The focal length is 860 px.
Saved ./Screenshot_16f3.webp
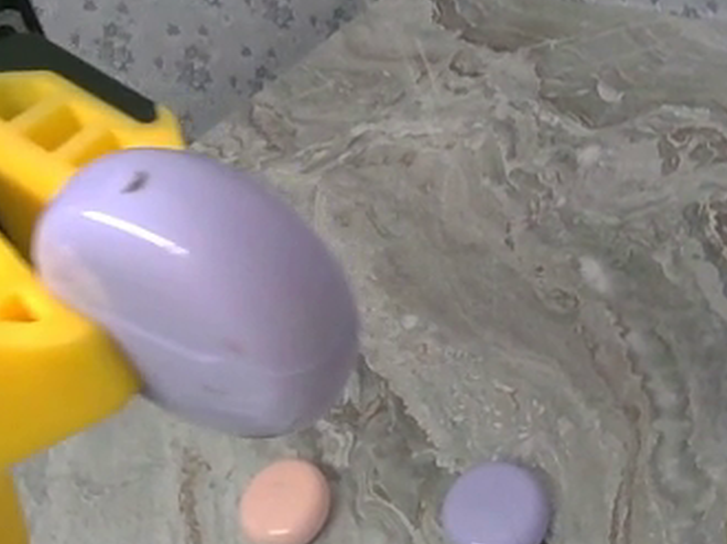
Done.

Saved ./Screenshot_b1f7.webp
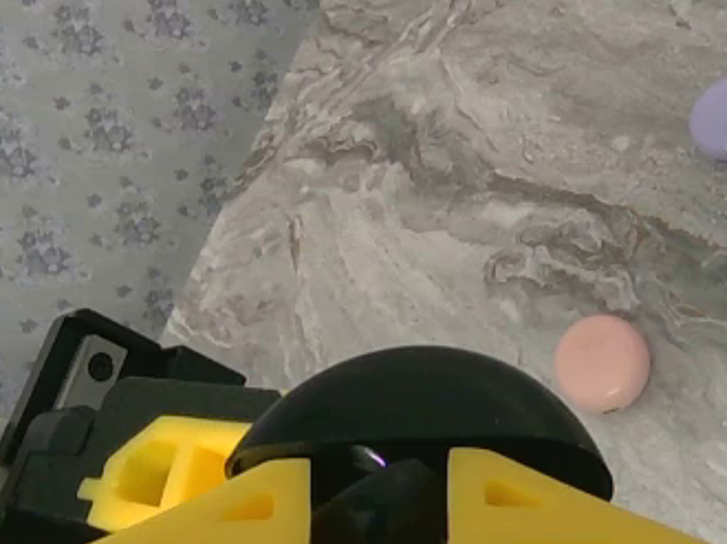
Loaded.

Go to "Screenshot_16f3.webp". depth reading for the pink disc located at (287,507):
434 mm
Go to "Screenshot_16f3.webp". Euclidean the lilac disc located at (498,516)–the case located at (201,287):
323 mm
